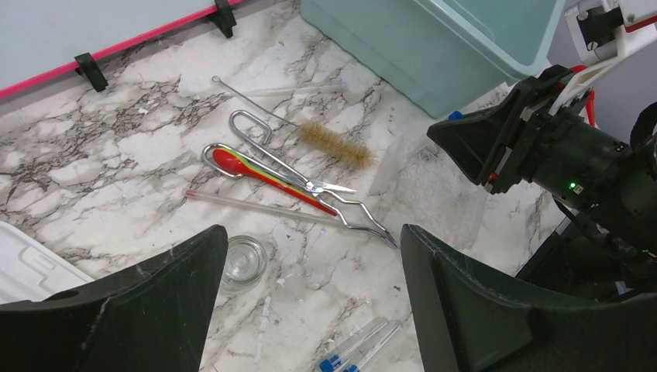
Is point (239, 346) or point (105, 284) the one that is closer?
point (105, 284)

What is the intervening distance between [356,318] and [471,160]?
0.648ft

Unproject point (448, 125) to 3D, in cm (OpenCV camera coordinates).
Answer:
(11.4, -6.2, 32.6)

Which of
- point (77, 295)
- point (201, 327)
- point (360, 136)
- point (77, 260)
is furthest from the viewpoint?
point (360, 136)

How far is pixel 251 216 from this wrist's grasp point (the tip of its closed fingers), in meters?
0.21

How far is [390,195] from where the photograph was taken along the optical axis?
0.41m

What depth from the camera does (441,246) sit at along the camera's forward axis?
11.3cm

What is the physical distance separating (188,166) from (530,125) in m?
0.30

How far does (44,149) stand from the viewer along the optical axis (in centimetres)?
30.0

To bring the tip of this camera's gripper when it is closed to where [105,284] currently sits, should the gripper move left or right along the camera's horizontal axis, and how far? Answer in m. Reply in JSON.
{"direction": "left", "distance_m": 0.049}

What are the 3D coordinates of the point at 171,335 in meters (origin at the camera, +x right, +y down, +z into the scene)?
(-0.046, 0.042, 0.095)

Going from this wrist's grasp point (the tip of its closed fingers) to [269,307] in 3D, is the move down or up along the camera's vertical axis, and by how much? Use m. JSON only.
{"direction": "down", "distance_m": 0.095}

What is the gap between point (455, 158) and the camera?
0.33 metres

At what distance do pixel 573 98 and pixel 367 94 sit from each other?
0.24 meters

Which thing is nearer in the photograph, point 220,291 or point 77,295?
point 77,295

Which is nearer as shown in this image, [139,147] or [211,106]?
[139,147]

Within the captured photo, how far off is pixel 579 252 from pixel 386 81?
0.35 m

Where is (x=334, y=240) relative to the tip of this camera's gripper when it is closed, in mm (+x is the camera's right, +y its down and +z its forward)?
(10, 36, 218)

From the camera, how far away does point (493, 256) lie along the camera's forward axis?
0.43m

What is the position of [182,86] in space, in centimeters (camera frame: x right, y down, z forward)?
(-16.1, -11.2, 36.0)

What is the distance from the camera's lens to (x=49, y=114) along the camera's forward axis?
0.31 meters

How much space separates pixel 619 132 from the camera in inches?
23.91

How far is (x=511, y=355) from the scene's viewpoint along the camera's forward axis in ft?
0.21

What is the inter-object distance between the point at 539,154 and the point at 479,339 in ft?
0.74

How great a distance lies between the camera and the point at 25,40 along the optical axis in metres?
0.28

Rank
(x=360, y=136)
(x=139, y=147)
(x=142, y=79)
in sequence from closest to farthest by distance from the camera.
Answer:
(x=139, y=147) → (x=142, y=79) → (x=360, y=136)

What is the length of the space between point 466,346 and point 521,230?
0.45 metres
